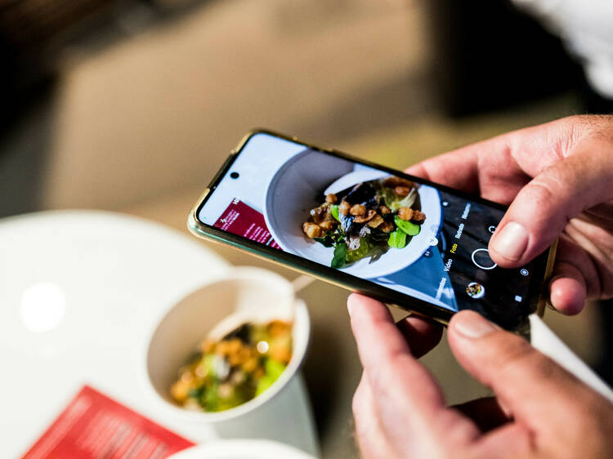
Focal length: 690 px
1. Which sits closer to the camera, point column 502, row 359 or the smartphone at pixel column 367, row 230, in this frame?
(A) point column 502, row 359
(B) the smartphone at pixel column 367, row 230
(A) point column 502, row 359
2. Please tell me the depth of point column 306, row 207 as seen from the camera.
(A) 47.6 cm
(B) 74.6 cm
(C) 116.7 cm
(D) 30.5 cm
(D) 30.5 cm
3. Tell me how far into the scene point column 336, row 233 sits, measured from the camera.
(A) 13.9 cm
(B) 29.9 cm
(B) 29.9 cm
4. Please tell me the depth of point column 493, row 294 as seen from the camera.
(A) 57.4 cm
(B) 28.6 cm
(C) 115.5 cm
(B) 28.6 cm
